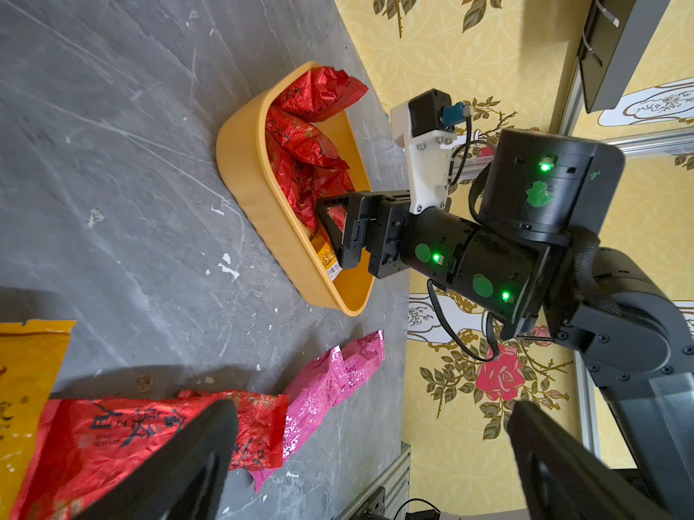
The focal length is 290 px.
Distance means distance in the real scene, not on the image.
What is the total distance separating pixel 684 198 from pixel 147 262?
102.5cm

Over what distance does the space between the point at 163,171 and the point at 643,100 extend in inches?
35.37

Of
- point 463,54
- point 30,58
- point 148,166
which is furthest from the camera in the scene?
point 463,54

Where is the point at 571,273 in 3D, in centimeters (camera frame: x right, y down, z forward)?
(14.5, 0.8, 17.7)

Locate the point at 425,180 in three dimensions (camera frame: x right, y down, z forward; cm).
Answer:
(6.9, -6.5, 24.6)

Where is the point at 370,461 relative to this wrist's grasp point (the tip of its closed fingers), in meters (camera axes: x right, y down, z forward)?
(0.037, 0.297, 0.441)

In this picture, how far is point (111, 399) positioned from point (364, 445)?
1.464 ft

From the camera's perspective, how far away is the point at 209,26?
0.254 m

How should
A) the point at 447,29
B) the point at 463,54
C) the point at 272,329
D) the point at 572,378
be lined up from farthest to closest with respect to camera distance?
the point at 572,378 > the point at 463,54 > the point at 447,29 > the point at 272,329

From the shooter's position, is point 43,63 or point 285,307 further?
point 285,307

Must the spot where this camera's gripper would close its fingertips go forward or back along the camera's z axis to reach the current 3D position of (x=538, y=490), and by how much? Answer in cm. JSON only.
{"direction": "back", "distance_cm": 1.9}

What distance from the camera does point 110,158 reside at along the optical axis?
192 millimetres

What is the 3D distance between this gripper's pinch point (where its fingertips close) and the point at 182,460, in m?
0.052

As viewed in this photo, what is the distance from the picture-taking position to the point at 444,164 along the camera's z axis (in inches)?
9.95

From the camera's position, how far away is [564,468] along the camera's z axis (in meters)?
0.064

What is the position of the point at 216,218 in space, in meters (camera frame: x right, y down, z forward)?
(-0.111, -0.034, 0.258)

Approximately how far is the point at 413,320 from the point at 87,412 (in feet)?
2.468

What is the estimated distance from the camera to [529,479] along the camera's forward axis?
79mm

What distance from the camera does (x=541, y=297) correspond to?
0.642ft

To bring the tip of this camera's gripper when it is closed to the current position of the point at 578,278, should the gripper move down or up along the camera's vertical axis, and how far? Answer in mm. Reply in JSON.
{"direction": "up", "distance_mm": 37}

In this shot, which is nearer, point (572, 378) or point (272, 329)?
point (272, 329)

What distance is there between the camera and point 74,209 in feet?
0.581

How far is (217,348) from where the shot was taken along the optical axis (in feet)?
0.848

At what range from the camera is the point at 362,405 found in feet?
1.696

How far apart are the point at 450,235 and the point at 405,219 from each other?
43mm

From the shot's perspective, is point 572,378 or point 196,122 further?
point 572,378

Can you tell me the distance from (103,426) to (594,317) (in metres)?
0.284
